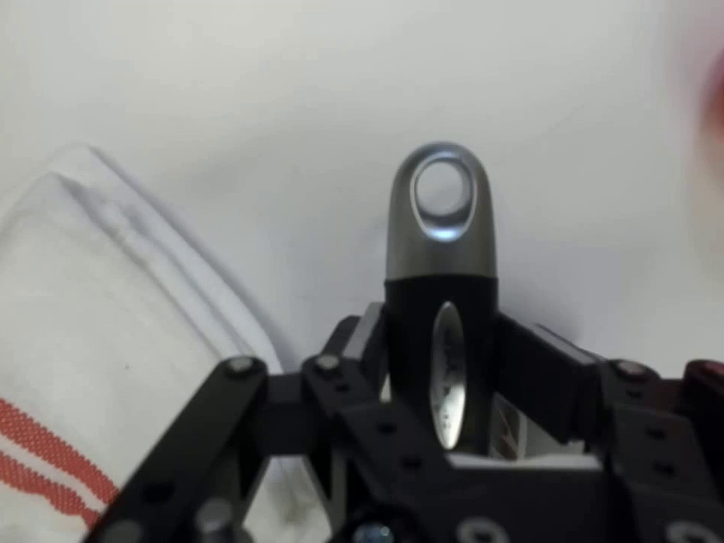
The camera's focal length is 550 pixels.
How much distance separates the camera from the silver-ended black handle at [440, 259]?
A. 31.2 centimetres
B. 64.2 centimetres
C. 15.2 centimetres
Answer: C
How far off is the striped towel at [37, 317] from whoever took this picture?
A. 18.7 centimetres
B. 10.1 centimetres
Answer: A
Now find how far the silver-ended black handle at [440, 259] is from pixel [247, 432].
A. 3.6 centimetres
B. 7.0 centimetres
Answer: B
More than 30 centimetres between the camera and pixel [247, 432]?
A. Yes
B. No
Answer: B
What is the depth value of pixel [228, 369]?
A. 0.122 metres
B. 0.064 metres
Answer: A
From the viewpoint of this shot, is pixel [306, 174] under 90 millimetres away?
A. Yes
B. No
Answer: B
